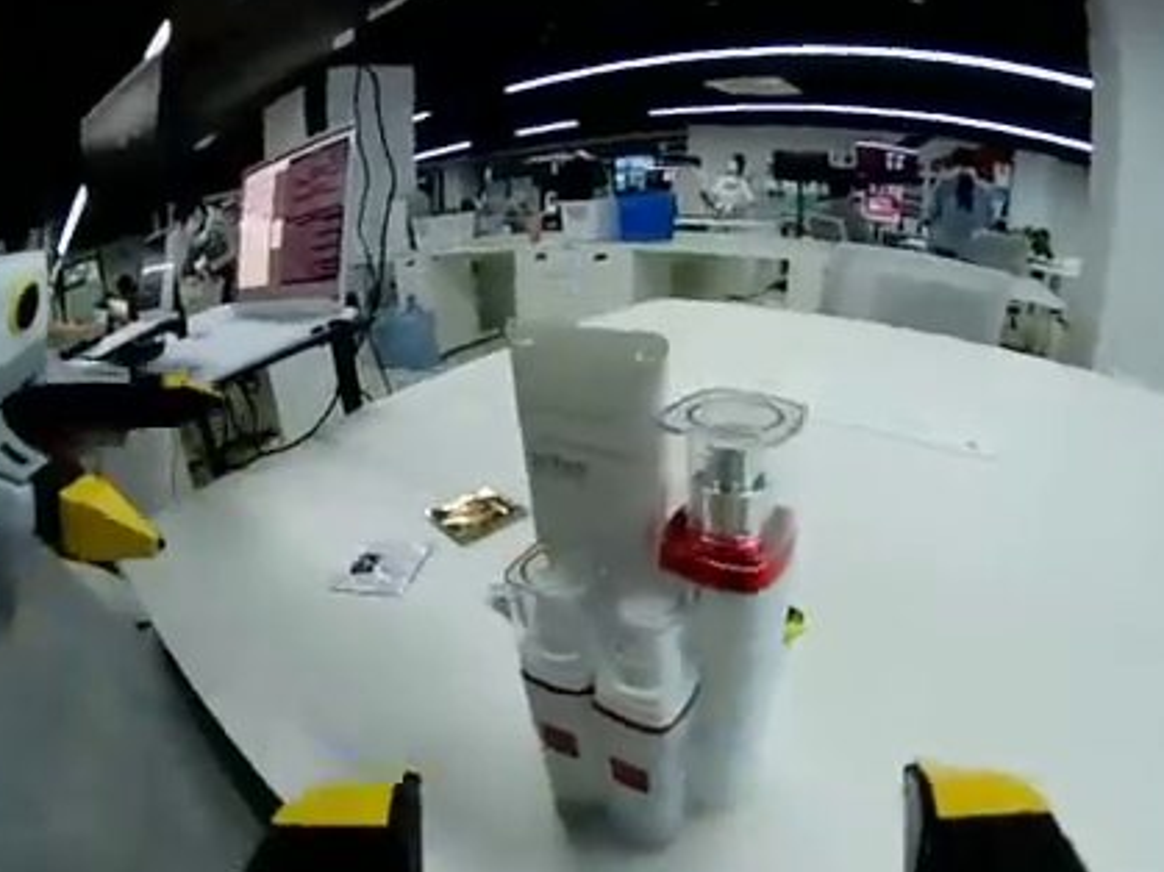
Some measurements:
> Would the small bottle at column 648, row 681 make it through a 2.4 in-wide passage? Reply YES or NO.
YES
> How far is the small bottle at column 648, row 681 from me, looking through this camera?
0.164 m
